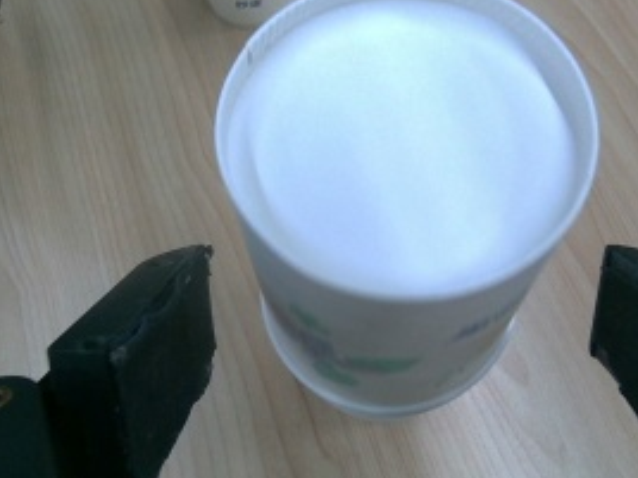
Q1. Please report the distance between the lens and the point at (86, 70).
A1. 31.2 centimetres

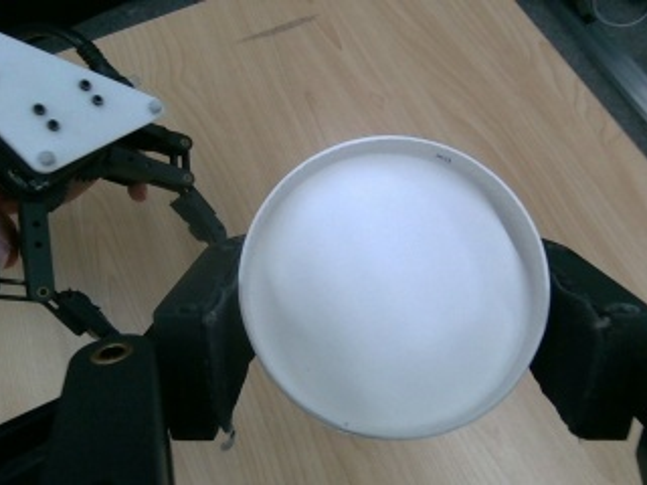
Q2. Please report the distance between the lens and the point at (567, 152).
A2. 38.9 centimetres

